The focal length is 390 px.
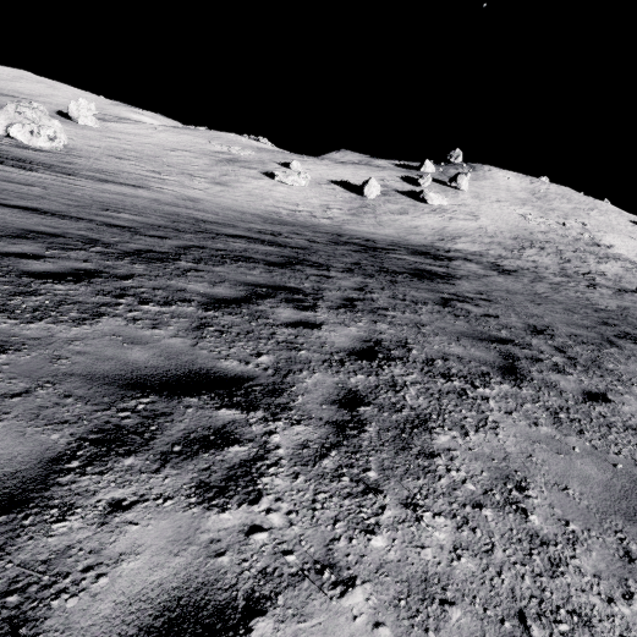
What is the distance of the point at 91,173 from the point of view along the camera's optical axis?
2377cm

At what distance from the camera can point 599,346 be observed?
8.76 meters

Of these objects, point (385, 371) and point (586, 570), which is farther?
point (385, 371)

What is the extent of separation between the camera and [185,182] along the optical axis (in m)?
31.9

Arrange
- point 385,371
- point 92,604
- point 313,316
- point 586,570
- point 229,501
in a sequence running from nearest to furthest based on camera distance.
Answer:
point 92,604, point 229,501, point 586,570, point 385,371, point 313,316

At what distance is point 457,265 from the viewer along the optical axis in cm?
2039

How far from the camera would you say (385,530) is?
2.31m

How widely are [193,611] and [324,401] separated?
199 centimetres

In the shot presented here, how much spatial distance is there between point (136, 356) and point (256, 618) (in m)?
2.43

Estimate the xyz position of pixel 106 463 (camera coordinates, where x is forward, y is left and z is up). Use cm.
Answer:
(225, 120, -82)

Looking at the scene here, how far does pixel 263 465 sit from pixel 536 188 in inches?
3215

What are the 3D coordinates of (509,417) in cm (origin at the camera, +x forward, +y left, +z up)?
(412, -198, -102)

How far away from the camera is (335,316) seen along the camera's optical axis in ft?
20.6

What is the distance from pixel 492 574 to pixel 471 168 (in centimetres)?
7985

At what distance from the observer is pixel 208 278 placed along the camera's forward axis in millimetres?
6698

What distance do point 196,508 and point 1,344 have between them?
2.30 meters

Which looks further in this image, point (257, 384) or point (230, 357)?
point (230, 357)

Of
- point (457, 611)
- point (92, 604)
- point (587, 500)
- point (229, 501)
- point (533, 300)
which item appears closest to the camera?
point (92, 604)

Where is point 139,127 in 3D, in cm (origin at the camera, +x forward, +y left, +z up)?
(4740, 2211, 2368)

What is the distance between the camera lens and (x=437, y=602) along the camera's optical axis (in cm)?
196

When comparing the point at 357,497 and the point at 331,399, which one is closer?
the point at 357,497

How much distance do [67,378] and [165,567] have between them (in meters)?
1.76

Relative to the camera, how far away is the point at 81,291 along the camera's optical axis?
15.3 ft
